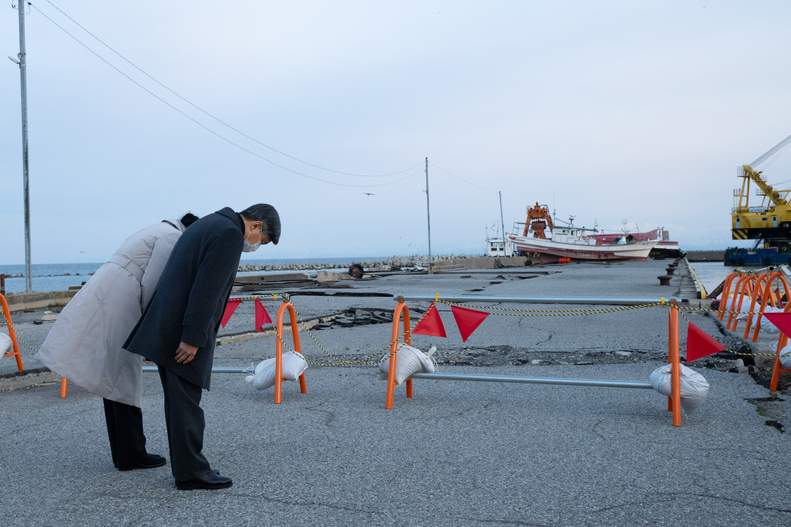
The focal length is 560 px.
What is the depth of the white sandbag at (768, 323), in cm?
729.3
